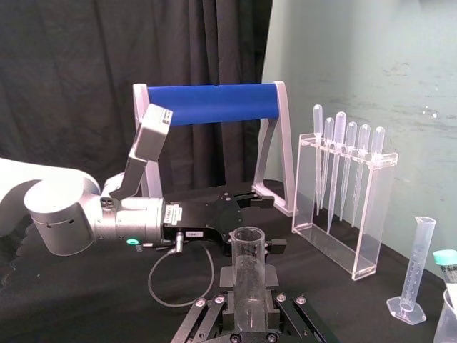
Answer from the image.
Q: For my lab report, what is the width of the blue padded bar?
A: 6.9 cm
